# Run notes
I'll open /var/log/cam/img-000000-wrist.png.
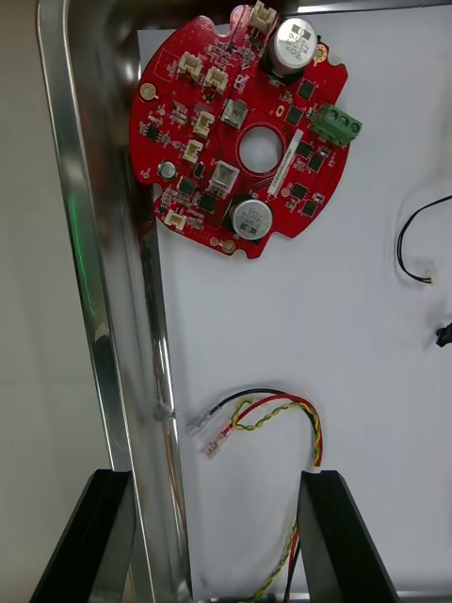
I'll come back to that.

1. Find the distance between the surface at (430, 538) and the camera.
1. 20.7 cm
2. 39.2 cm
1.
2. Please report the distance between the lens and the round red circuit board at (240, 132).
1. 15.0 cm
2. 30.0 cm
1.
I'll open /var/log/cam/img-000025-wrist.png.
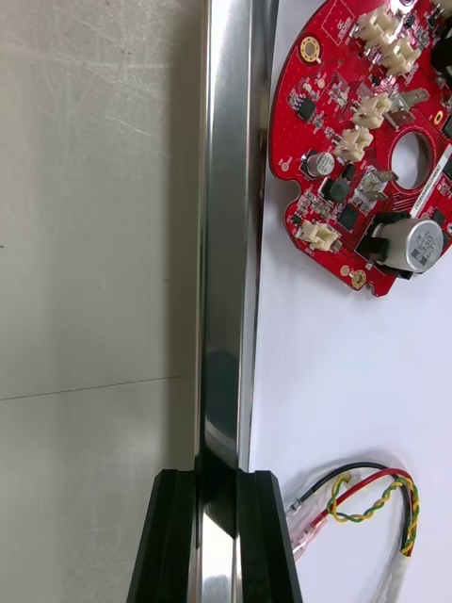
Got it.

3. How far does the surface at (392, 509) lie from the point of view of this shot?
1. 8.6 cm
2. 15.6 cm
2.
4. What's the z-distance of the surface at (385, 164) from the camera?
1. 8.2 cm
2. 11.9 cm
2.
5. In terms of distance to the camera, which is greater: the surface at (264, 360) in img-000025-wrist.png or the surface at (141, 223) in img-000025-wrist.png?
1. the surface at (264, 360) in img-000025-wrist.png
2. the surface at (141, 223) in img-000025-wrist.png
1.
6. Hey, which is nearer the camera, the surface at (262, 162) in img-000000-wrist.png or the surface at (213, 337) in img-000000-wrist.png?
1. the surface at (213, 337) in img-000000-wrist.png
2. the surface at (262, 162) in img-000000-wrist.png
2.
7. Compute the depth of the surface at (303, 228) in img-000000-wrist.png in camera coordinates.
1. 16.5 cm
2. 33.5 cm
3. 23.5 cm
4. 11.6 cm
1.
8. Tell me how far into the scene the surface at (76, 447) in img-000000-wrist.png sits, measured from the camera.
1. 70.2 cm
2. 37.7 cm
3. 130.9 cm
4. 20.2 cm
4.
